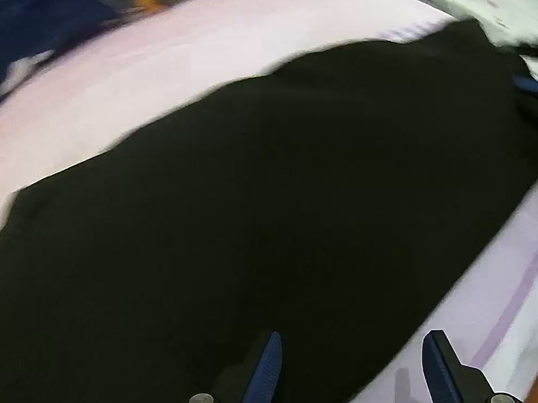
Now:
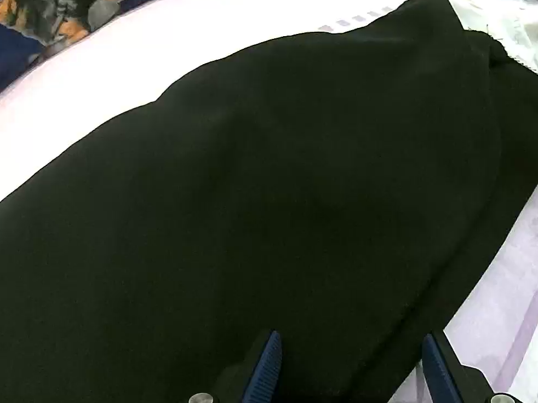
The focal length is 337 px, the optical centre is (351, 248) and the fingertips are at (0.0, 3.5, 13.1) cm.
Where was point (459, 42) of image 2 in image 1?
[486, 65]
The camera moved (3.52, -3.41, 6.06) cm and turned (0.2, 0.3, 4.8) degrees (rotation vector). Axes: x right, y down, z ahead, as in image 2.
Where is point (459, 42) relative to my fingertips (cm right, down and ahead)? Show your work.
Match in image 1: (486, 65)
Lens distortion: too large to triangulate
Depth by eye: about 21.6 cm
Right of the camera: about 8.4 cm
Down from the camera: about -15.9 cm
From the fingertips = (right, down, depth) - fingertips = (8.4, -15.9, 21.6) - (0.0, 3.5, 13.1) = (8.4, -19.4, 8.5) cm
Between the fingers? no
